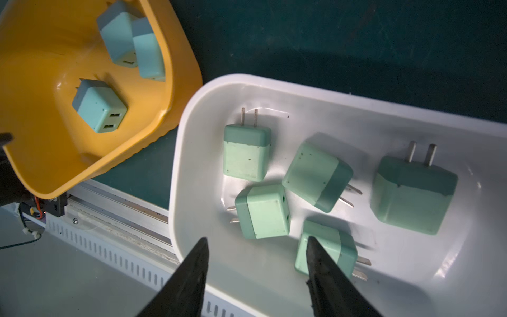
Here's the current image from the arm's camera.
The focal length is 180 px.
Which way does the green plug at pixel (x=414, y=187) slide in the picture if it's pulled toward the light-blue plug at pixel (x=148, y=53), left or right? Left
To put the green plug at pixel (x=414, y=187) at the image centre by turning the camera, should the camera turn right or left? Right
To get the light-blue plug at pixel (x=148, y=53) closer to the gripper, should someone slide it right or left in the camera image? Right
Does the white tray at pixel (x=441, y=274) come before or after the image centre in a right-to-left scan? Before
